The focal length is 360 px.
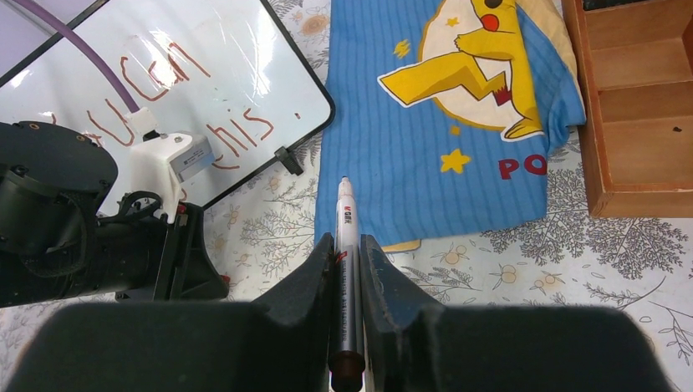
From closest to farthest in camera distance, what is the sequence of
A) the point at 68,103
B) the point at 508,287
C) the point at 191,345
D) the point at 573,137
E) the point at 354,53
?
the point at 191,345 < the point at 508,287 < the point at 573,137 < the point at 68,103 < the point at 354,53

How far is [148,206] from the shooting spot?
29.2cm

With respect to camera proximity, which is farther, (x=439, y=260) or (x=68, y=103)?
(x=68, y=103)

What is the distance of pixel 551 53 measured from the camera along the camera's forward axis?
334mm

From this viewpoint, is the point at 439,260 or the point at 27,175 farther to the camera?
the point at 439,260

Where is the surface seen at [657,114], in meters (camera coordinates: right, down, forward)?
(0.254, -0.067, 0.290)

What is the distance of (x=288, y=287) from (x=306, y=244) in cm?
28.7

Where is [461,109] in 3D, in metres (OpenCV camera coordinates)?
(0.116, -0.087, 0.362)

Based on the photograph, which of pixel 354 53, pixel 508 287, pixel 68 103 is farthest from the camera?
pixel 354 53

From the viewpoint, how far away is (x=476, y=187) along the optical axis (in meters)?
0.308

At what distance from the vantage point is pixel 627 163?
0.943 feet

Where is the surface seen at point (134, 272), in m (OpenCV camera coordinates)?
(-0.160, 0.057, 0.272)

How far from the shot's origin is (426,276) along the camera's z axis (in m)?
0.317

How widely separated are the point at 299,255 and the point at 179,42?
23.7 cm

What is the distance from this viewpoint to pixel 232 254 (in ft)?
1.325

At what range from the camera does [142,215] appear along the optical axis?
0.287 metres

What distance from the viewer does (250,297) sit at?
14.67 inches

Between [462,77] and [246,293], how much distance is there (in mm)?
321

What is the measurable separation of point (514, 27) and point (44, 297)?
1.488 feet

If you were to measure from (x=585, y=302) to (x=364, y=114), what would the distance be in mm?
271

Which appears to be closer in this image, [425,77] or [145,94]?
[145,94]

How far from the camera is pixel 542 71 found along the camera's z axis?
332 mm

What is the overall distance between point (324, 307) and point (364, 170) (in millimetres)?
286
